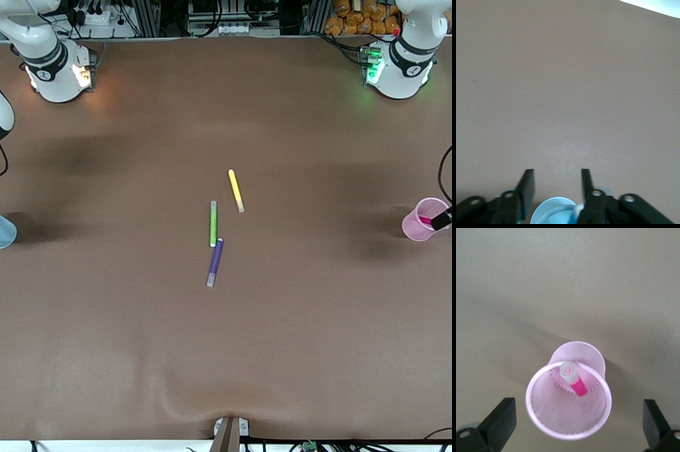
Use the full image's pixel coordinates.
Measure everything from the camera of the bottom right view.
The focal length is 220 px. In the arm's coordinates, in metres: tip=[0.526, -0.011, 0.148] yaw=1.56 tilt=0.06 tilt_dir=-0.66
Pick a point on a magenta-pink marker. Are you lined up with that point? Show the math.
Magenta-pink marker: pixel (573, 380)
Going straight down, the gripper lands at: (590, 358)
Offset right in the picture ~ -0.011 m
Offset up in the picture ~ 0.005 m (measured parallel to the ground, though from here the point appears below the landing spot)
Picture right, in the arm's axes = (cos(yaw), sin(yaw)) = (cos(1.56), sin(1.56)) = (0.011, 1.000)
Picture up, in the arm's axes = (-sin(yaw), cos(yaw)) = (-1.000, 0.011)
Move = offset right * picture right + offset up * picture up = -0.011 * (0.011, 1.000) + 0.005 * (-1.000, 0.011) = (-0.005, -0.011) m
New position = tip + move = (0.526, -0.011) + (-0.005, -0.011) = (0.521, -0.022) m
Length of the move = sqrt((-0.005)**2 + (-0.011)**2) = 0.012 m
Lined up (within 0.02 m)? 0.012 < 0.02, so yes
